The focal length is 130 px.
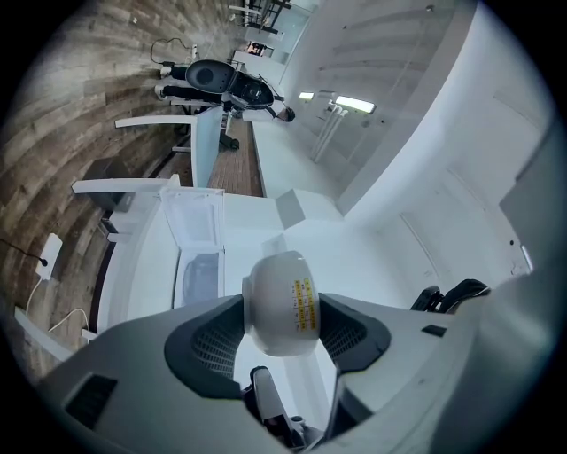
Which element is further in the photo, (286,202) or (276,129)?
(276,129)

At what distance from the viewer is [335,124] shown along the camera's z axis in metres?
2.188

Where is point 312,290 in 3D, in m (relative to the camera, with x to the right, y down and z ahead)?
(0.022, 0.048, 0.096)

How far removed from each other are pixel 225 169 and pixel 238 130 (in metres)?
2.028

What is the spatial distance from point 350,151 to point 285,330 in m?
2.878

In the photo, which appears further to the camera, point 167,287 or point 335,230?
point 335,230

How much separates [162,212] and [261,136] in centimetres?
302.0

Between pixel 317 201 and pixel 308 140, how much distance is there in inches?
115.23

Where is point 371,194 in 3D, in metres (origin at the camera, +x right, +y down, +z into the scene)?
(0.823, -0.306, 1.097)

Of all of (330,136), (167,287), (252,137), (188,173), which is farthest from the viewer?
(252,137)

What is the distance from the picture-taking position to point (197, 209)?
18.12 inches

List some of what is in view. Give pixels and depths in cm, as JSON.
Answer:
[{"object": "white bowl", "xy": [272, 301], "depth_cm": 9.2}, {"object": "yellow sticker", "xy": [303, 305], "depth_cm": 9.1}]

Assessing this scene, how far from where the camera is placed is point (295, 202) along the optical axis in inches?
45.48

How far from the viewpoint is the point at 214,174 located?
152.7 cm

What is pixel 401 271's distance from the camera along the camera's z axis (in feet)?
4.541

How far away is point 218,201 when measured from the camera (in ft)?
1.510

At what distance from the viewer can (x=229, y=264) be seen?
3.031ft

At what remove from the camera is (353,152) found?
83.37 inches
